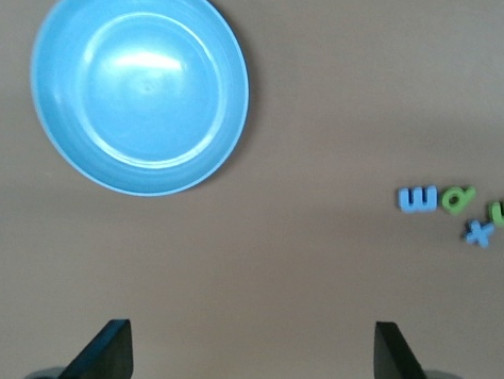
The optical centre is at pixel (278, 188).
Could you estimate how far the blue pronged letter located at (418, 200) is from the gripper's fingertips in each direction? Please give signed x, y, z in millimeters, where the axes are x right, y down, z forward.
[151, -50, 252]
